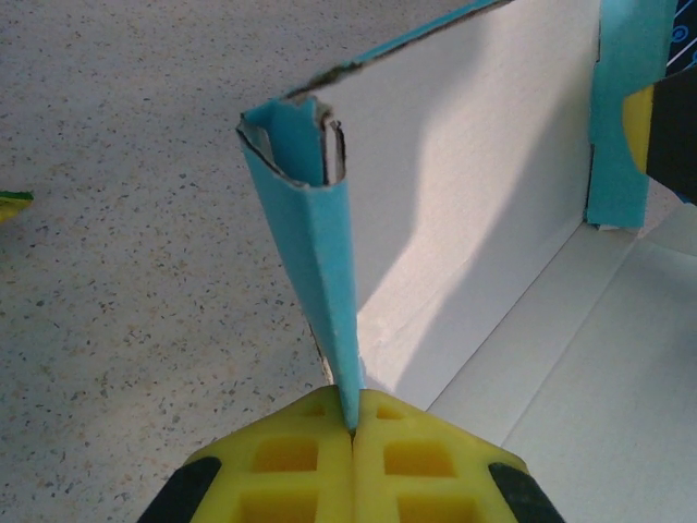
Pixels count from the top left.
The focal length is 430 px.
> How far apart, point to point, are the paper box @ (468, 174) and the surface at (349, 274), in m? Digits only.
0.087
> Which object, the surface at (114, 60) or the paper box @ (468, 174), has more distance to the camera?
surface at (114, 60)
> How far would I have to move to get from the surface at (145, 426) to the surface at (17, 295) in a straight line, in m? Digits only.
0.092
> Do you think the surface at (370, 460) or the surface at (17, 295) is closer to the camera?
surface at (370, 460)
> Find the depth of the surface at (175, 294). (in m) Digits only.
0.236
> From where the camera stands, is the surface at (145, 426) or the surface at (26, 189) closer?
surface at (145, 426)
> distance from camera to the surface at (349, 274), in m? Digits only.
0.063
